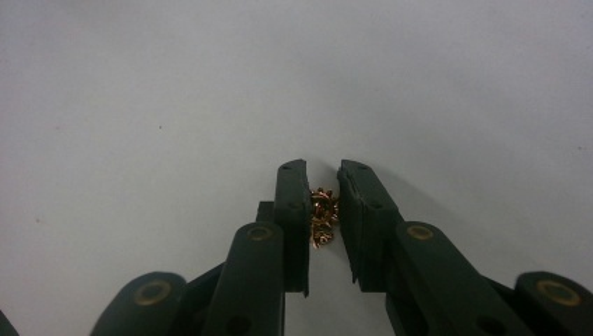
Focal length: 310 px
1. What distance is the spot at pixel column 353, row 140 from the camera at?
11.3 cm
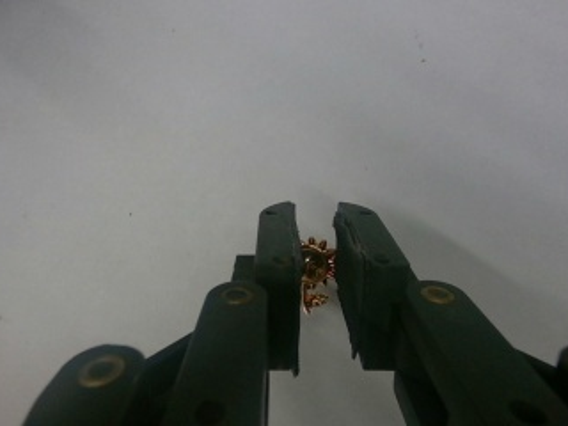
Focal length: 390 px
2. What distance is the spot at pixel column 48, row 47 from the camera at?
18.3 cm
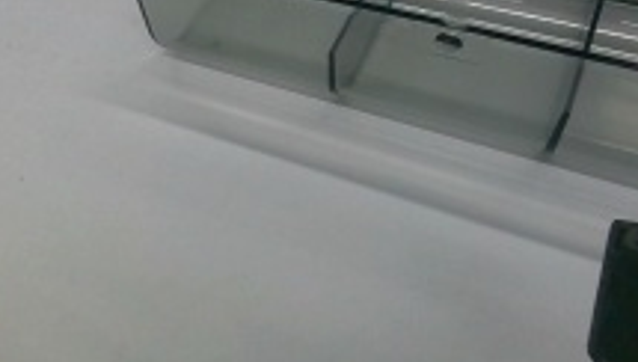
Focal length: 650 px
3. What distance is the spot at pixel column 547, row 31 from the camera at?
20.8 cm
